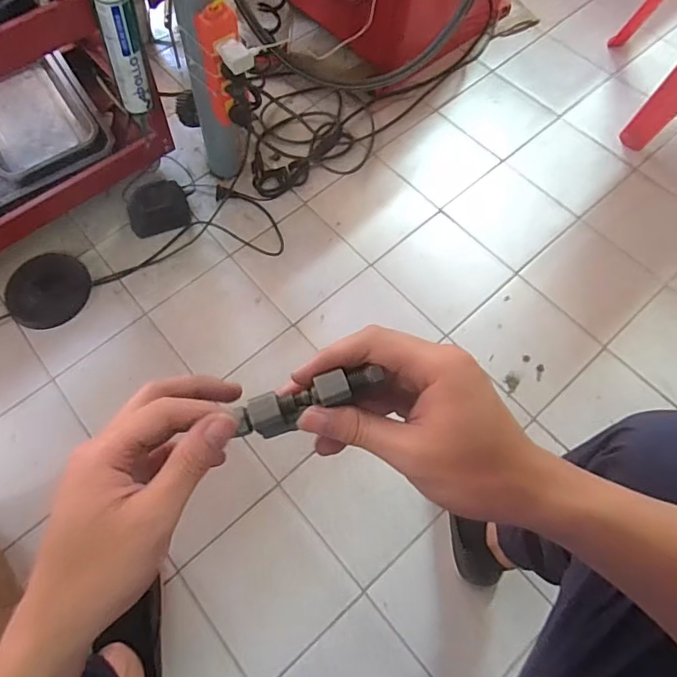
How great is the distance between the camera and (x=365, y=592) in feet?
2.479

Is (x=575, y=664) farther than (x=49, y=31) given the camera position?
No

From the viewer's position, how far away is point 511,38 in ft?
3.931

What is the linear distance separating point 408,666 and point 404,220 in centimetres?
75.0

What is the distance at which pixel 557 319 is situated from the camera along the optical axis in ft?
3.102

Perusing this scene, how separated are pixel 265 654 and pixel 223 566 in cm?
13.0

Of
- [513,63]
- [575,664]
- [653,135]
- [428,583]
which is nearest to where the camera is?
[575,664]

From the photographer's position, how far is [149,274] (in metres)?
0.924

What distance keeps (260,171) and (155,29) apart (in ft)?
1.657

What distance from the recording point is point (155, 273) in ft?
3.038

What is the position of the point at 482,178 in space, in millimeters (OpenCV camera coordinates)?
(300, -341, 1061)

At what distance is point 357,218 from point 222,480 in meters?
0.560

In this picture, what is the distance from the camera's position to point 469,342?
92.3cm

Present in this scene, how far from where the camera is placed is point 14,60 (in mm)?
896

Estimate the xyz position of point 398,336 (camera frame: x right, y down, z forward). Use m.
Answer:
(0.029, -0.002, 0.254)

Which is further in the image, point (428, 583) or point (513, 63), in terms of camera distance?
point (513, 63)

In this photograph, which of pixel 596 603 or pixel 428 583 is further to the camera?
pixel 428 583

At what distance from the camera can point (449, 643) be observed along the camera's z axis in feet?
2.444

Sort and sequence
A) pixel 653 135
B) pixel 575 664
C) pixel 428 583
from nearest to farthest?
1. pixel 575 664
2. pixel 428 583
3. pixel 653 135

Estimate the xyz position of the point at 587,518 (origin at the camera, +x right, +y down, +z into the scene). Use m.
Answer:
(0.119, 0.086, 0.258)

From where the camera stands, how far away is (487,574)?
29.05 inches

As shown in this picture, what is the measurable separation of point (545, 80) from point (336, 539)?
1.091 m

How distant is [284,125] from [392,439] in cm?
97.9
